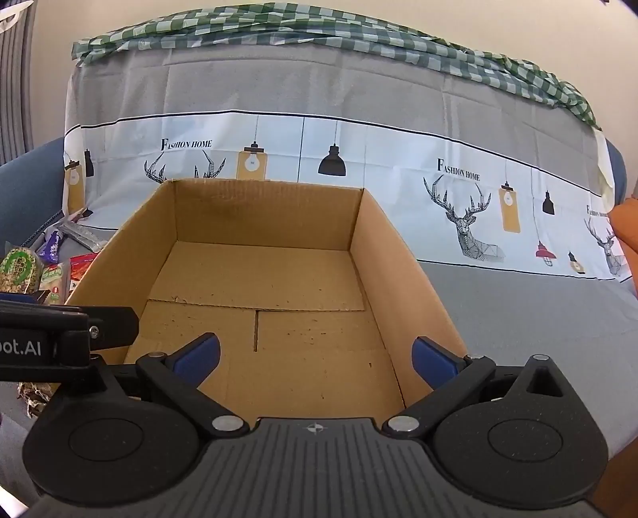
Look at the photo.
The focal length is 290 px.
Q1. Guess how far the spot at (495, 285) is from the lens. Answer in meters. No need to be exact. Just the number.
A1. 0.48

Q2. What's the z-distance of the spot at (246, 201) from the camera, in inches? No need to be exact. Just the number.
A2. 16

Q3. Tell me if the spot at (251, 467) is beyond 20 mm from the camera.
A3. yes

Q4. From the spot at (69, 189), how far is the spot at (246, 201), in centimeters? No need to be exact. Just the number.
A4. 44

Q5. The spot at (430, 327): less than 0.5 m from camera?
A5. yes

